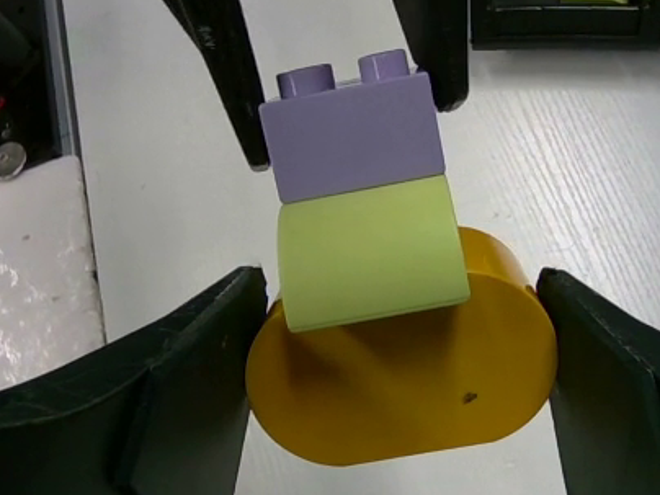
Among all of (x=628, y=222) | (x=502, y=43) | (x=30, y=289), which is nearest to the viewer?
(x=628, y=222)

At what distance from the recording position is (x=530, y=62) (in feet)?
1.374

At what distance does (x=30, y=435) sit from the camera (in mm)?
62

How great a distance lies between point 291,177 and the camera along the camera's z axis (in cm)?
11.9

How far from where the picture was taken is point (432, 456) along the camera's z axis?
1.180ft

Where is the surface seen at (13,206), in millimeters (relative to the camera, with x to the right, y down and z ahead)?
(-226, -30, 486)

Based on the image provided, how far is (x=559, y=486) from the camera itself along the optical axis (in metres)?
0.339

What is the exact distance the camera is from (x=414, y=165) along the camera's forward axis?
4.59 inches

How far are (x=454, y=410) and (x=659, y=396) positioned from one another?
0.058 metres

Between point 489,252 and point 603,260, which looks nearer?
point 489,252

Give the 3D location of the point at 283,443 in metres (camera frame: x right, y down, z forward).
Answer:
(-0.009, 0.040, 0.137)

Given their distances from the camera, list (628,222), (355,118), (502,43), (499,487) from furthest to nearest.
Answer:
(502,43) > (628,222) > (499,487) > (355,118)

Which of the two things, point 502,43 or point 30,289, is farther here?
point 30,289

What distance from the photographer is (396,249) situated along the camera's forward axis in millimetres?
110

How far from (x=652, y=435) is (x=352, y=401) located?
0.213 ft

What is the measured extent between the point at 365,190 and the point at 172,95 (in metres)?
0.399

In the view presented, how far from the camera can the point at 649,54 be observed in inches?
15.72

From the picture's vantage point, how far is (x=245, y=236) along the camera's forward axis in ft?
1.414

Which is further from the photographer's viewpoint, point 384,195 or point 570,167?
point 570,167

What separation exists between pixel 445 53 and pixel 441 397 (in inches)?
2.70

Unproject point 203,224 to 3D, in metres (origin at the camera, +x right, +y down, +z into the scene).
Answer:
(-0.083, -0.016, 0.442)

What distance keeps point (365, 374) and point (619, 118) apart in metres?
0.335

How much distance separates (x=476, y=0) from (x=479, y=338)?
0.317 meters
